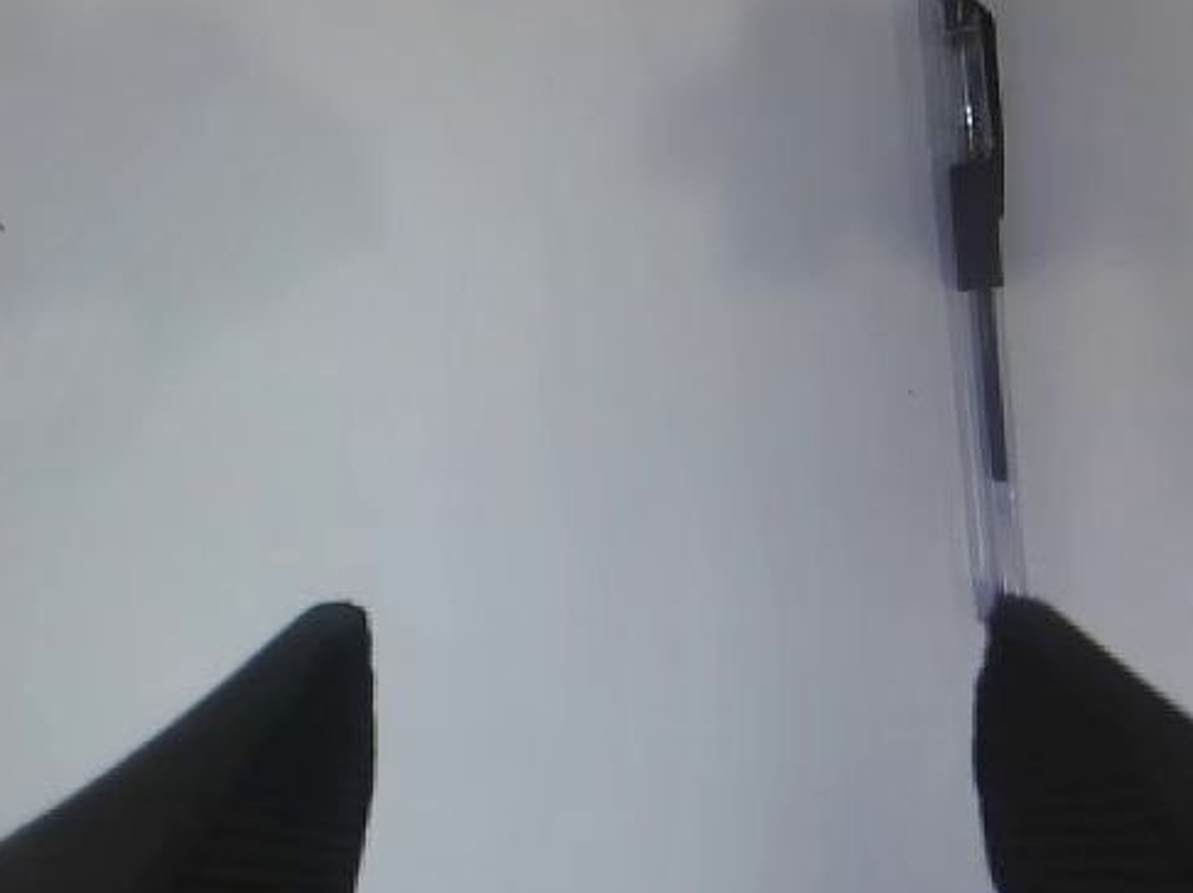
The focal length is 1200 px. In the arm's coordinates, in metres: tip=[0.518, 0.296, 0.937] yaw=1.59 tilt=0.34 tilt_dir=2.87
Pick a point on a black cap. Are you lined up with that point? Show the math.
Black cap: at (980, 275)
Where the gripper would land: (599, 473)
Offset right in the picture ≈ 0.089 m
Offset up in the picture ≈ 0.046 m
Picture right, in the arm's axes = (cos(yaw), sin(yaw)) = (cos(1.59), sin(1.59)) = (-0.019, 1.000)
Picture up, in the arm's axes = (-sin(yaw), cos(yaw)) = (-1.000, -0.019)
Move = offset right * picture right + offset up * picture up = 0.089 * (-0.019, 1.000) + 0.046 * (-1.000, -0.019) = (-0.048, 0.088) m
Target = tip + move = (0.518, 0.296) + (-0.048, 0.088) = (0.470, 0.384) m
Distance to move = sqrt((-0.048)^2 + 0.088^2) = 0.100 m
Lined up (within 0.02 m)? 0.100 >= 0.02, so no
